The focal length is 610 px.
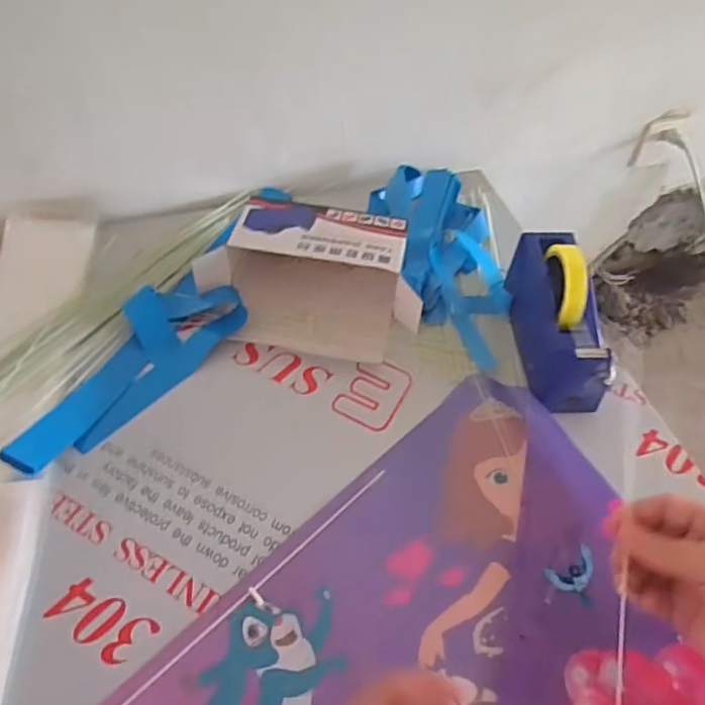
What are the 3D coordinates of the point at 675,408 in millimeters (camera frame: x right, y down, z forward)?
(661, 115, 1247)

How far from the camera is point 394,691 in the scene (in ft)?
1.17

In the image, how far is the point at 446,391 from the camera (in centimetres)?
68.7

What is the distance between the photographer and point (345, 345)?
73.2 centimetres

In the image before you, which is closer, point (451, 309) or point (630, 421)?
point (630, 421)

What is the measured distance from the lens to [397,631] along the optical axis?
52.4cm

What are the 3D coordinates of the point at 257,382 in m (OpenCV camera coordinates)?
(-0.108, 0.034, 0.692)

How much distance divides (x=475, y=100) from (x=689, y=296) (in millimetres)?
809

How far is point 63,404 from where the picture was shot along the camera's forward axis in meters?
0.65

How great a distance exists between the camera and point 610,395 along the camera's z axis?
69.7 centimetres

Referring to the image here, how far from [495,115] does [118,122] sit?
54.6 centimetres

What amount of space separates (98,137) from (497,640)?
788mm

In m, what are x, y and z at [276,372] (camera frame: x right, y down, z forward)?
(-0.088, 0.023, 0.702)

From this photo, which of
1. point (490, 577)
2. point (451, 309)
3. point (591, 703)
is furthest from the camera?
point (451, 309)

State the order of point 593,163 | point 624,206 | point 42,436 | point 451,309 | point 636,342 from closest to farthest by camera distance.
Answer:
point 42,436, point 451,309, point 593,163, point 624,206, point 636,342

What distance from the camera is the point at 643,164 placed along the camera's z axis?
110.5 cm

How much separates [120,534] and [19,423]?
0.538 feet

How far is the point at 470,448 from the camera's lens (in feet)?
2.10

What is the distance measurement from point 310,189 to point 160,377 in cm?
40.4

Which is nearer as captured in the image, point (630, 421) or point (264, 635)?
point (264, 635)

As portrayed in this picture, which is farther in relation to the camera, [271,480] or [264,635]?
[271,480]

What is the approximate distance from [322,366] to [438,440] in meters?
0.16

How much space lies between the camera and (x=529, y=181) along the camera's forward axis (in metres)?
1.02
